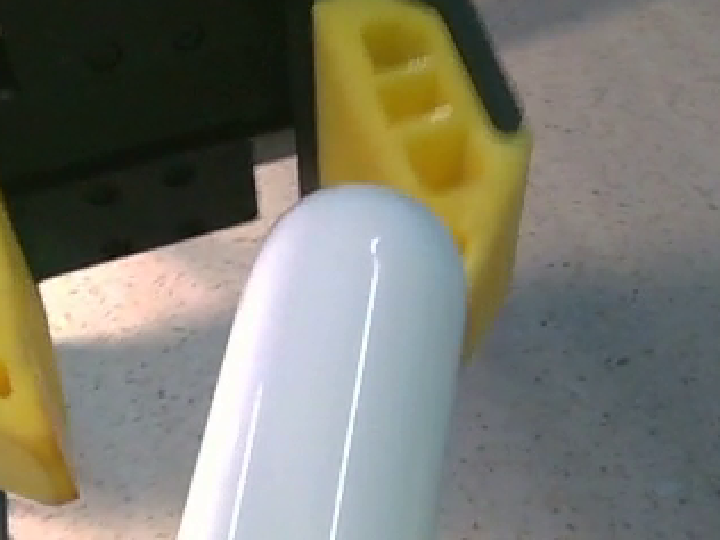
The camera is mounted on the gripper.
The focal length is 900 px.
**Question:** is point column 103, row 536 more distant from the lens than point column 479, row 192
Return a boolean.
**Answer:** true

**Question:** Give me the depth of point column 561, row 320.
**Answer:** 0.432 m

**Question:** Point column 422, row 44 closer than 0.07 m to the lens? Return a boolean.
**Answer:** false

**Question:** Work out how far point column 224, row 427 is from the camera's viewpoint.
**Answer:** 0.074 m

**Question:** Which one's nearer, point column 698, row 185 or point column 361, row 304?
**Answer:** point column 361, row 304

